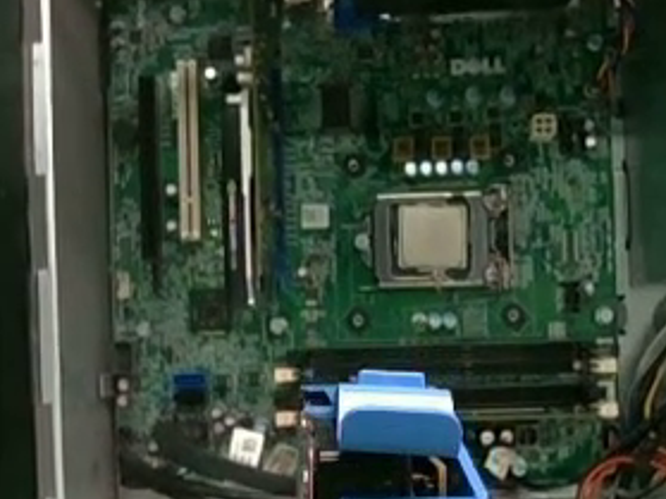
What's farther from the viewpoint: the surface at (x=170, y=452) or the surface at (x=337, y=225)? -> The surface at (x=337, y=225).
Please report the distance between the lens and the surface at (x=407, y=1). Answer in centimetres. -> 41 cm.
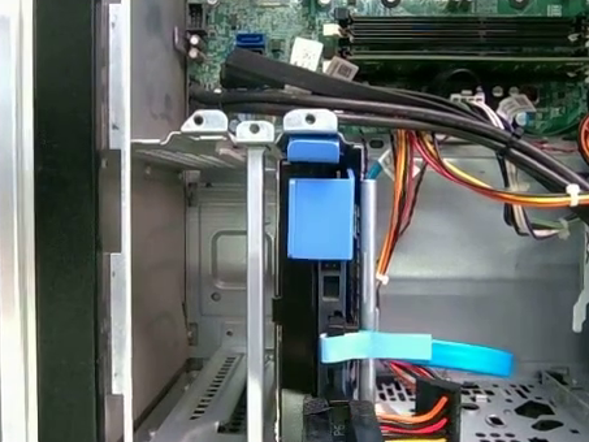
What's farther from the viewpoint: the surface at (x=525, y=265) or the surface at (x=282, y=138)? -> The surface at (x=525, y=265).
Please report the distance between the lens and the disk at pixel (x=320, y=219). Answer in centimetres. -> 17 cm.
